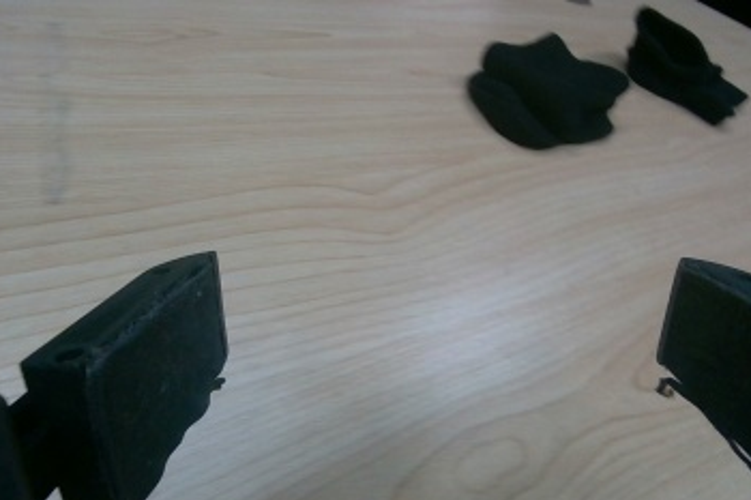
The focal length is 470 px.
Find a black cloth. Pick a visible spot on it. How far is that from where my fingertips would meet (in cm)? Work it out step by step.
Where the fingertips would meet: pixel (441, 284), depth ≈ 11.2 cm
Black cloth: pixel (672, 69), depth ≈ 34.8 cm
Ahead = object depth - fingertip depth = 34.8 - 11.2 = 23.6 cm
Right of the fingertips ≈ 19.7 cm
Down from the fingertips ≈ -14.8 cm
Total distance = √(ahead² + right² + down²) = √(23.6² + 19.7² + (-14.8)²) = 34.1 cm
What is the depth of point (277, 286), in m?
0.161
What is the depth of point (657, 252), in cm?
22.0
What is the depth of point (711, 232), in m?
0.242
